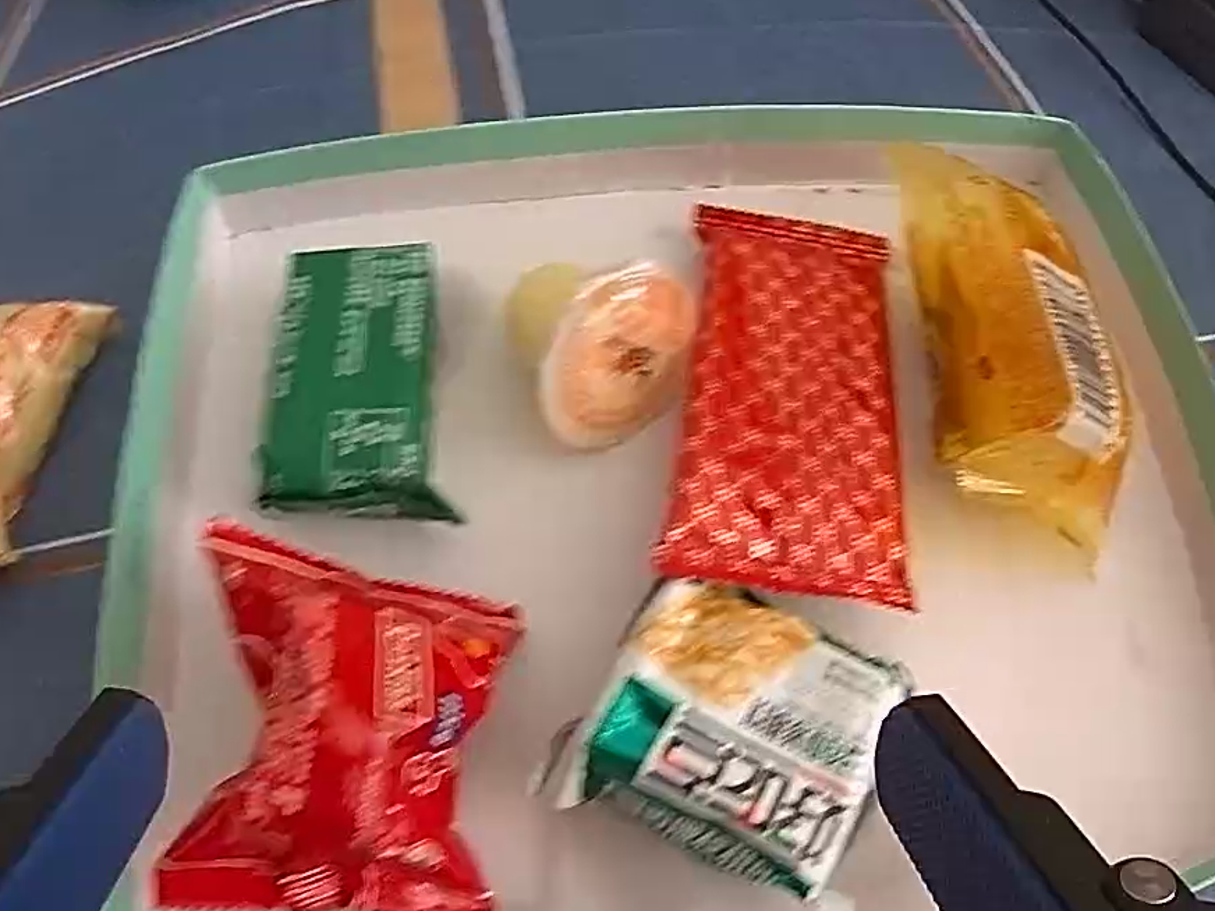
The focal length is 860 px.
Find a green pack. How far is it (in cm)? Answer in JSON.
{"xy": [350, 378], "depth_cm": 20.6}
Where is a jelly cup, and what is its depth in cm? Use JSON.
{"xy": [619, 350], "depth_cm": 20.4}
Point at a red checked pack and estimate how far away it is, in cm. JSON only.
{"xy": [793, 426], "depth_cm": 19.7}
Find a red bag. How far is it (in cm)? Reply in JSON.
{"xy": [347, 747], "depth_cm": 14.5}
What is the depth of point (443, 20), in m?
0.305
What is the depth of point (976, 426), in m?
0.182
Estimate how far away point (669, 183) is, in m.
0.256
